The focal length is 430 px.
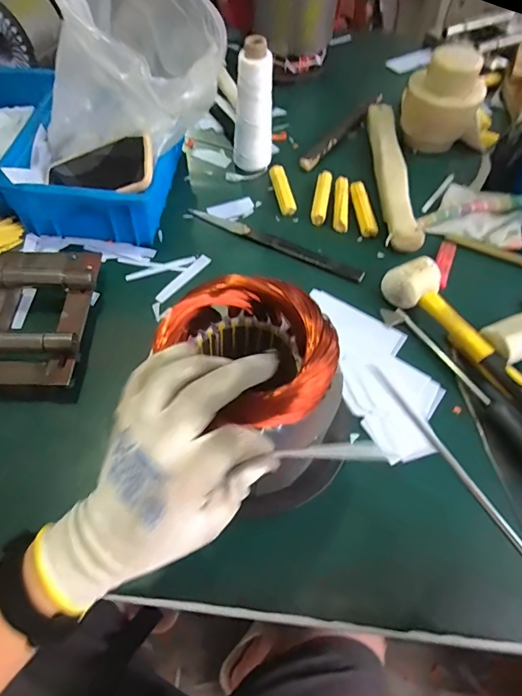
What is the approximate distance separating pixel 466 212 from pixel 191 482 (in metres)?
0.598

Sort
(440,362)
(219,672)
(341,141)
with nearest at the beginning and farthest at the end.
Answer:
(440,362) < (341,141) < (219,672)

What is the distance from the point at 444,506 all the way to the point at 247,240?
415 millimetres

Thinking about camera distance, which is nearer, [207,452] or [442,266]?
[207,452]

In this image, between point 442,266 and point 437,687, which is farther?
point 437,687

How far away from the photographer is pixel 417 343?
531mm

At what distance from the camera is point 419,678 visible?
3.150ft

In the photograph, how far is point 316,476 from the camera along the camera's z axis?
425 mm

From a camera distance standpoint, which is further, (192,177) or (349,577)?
(192,177)

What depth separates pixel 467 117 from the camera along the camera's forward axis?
71.6 cm

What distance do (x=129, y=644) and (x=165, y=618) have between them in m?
0.556

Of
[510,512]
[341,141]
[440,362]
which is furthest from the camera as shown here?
[341,141]

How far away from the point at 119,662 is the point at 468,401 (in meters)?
0.492

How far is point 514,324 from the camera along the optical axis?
499 mm

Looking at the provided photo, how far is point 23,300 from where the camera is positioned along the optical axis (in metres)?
0.535

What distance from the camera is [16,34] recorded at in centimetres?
75.3

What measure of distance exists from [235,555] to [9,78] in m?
0.826

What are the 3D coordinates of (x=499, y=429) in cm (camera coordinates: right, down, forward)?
(24.5, 8.6, 46.6)

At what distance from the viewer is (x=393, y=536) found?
1.334 feet

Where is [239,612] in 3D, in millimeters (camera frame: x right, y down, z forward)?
(-19, 232, 366)

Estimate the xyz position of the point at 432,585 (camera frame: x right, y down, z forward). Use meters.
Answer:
(0.153, 0.214, 0.392)

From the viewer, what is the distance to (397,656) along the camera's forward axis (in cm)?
98.7

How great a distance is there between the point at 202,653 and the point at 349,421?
806 mm
